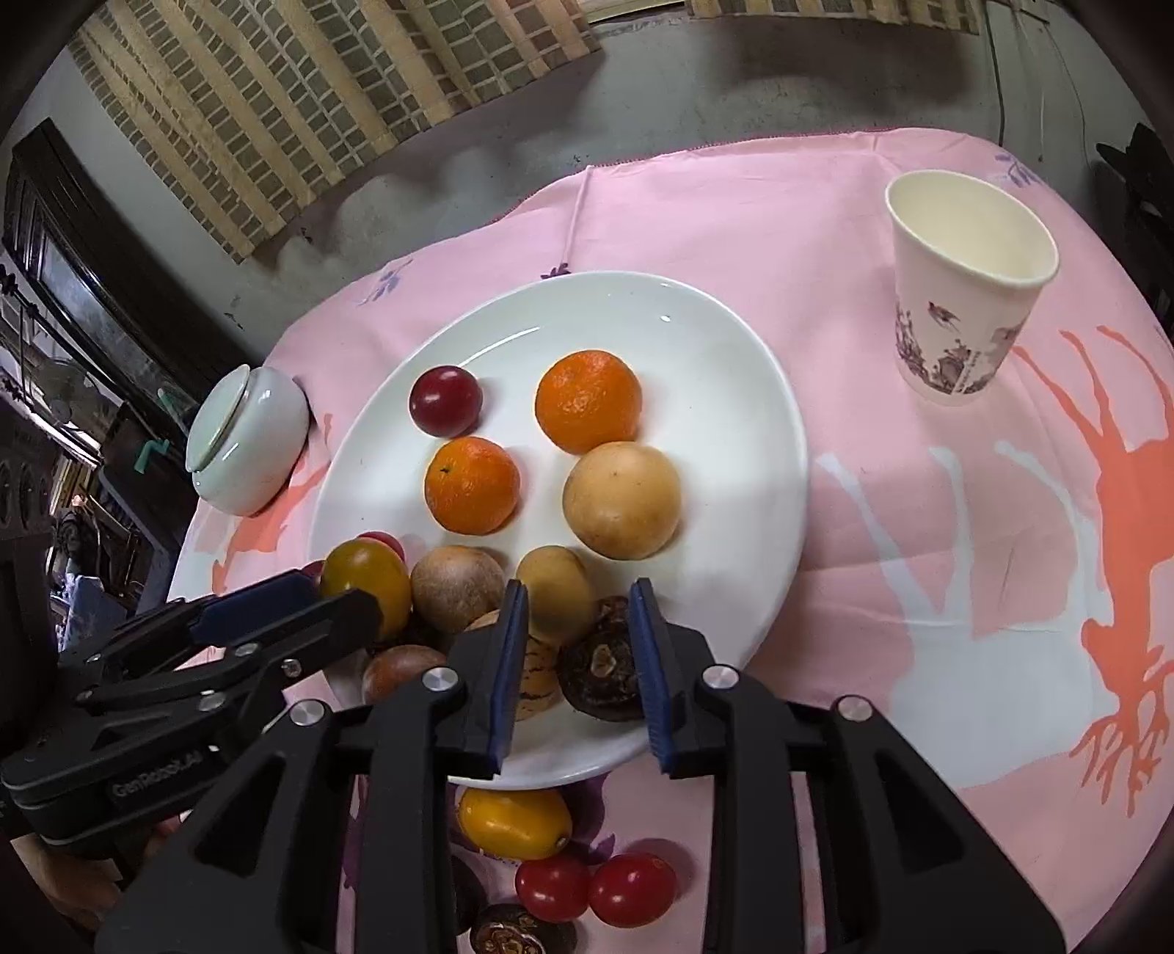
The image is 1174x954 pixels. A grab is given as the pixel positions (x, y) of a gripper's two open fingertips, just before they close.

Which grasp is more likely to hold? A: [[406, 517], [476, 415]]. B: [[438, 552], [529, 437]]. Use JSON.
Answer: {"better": "B", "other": "misses"}

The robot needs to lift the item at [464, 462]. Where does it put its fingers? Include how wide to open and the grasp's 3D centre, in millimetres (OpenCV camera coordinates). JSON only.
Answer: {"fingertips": [[446, 555], [525, 440]], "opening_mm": 67, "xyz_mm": [-46, 8, 211]}

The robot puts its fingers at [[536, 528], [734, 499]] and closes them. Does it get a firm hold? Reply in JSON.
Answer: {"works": true}

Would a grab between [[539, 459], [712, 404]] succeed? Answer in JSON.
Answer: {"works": false, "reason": "misses"}

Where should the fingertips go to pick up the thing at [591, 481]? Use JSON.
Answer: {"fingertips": [[539, 523], [731, 499]]}

